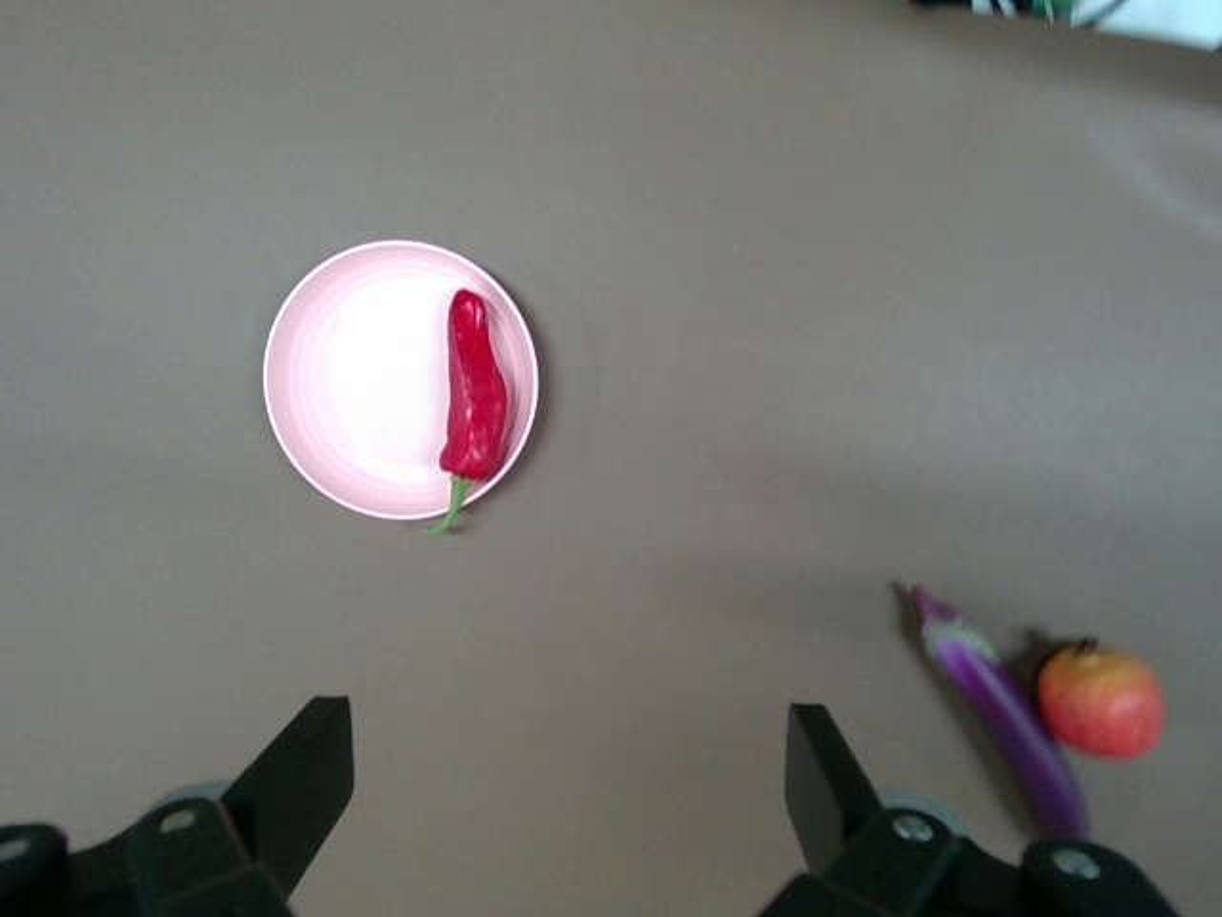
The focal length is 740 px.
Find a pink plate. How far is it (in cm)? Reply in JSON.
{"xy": [363, 383], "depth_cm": 55.1}
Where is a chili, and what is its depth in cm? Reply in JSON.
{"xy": [472, 390], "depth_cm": 51.2}
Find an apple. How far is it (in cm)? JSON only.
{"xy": [1100, 700], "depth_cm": 50.7}
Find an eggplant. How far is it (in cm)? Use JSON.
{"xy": [1003, 698], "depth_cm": 53.3}
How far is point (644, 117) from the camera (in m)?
0.535
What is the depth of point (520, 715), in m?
0.577
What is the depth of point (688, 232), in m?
0.542
